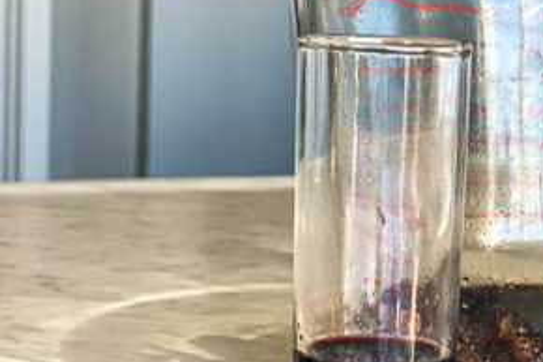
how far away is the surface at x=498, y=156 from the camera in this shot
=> 58 centimeters.
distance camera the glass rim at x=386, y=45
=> 51 centimeters.
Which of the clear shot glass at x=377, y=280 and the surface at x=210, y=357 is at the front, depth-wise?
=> The clear shot glass at x=377, y=280.
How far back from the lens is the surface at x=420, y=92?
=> 51 centimeters.
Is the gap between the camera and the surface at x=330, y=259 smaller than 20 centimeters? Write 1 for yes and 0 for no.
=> 0
